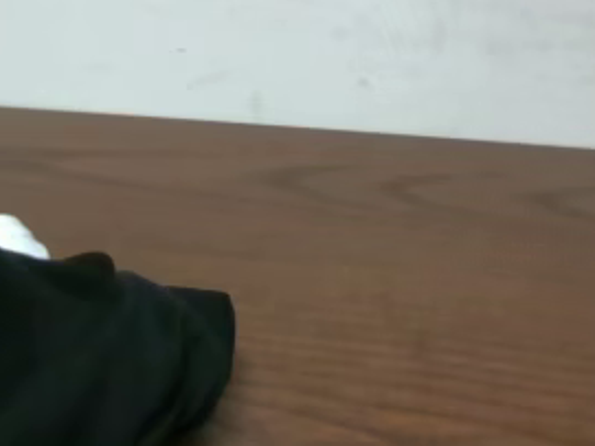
The picture puts the spot at (192, 106) at a depth of 61.3 centimetres.
The picture puts the spot at (297, 205) at a depth of 49.9 centimetres.
The picture puts the spot at (119, 97) at a depth of 61.3 centimetres.
The picture puts the spot at (18, 444) at a depth of 20.3 centimetres.
The picture puts the spot at (589, 376) at a depth of 36.1 centimetres.
